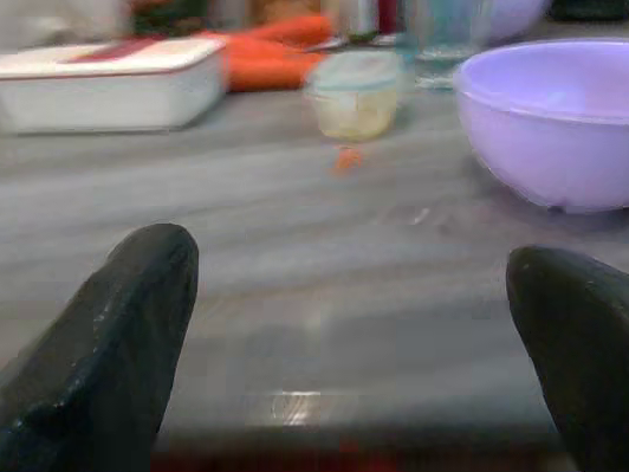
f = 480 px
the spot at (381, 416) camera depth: 0.153 m
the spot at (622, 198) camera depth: 0.205 m
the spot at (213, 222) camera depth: 0.262 m
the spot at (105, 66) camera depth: 0.365 m
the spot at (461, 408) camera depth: 0.153 m
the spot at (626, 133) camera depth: 0.178 m
